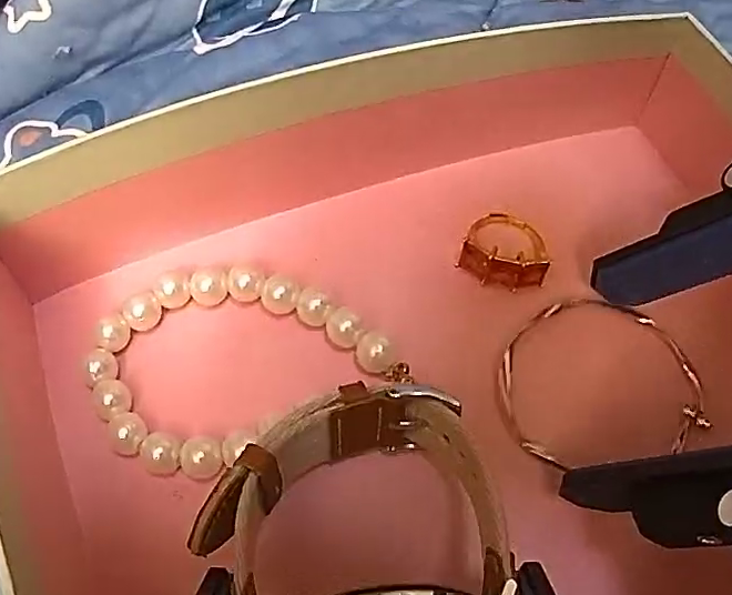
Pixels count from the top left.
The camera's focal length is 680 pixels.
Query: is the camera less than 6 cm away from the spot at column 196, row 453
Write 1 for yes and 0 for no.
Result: 0
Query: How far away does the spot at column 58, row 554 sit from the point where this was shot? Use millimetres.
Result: ~115 mm
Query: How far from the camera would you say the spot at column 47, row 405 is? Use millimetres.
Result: ~149 mm
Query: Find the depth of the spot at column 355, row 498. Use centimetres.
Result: ~14.5 cm
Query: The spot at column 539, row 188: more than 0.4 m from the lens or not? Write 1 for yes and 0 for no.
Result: 0
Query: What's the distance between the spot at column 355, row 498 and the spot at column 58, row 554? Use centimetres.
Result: ~6.5 cm
